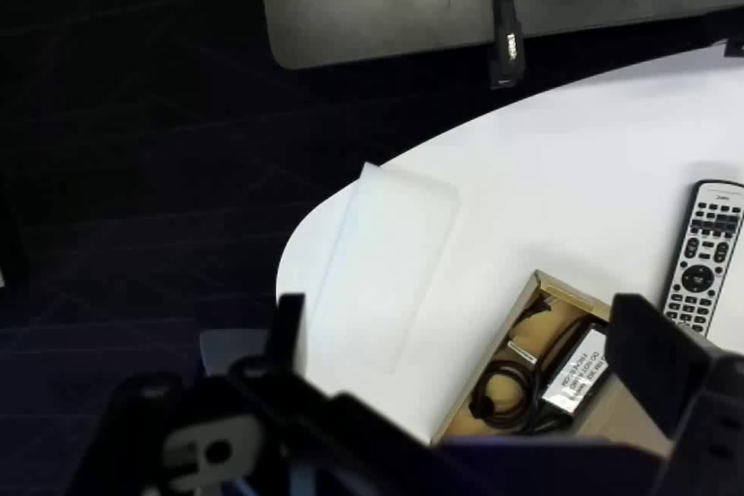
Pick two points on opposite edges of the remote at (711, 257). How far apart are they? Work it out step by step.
Actual span ≈ 5.3 cm
Edges: (677, 247), (730, 263)
Span in pixels = √((730 - 677)² + (263 - 247)²) = 55 px
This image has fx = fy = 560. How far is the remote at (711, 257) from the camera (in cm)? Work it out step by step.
Depth = focal length × actual span / span in pixels = 560 × 5.3 / 55 = 54.0 cm
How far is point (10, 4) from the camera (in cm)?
150.3
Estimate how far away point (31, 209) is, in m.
1.668
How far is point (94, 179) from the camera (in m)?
1.596
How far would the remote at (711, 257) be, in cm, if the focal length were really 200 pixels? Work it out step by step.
Depth = focal length × actual span / span in pixels = 200 × 5.3 / 55 = 19.3 cm
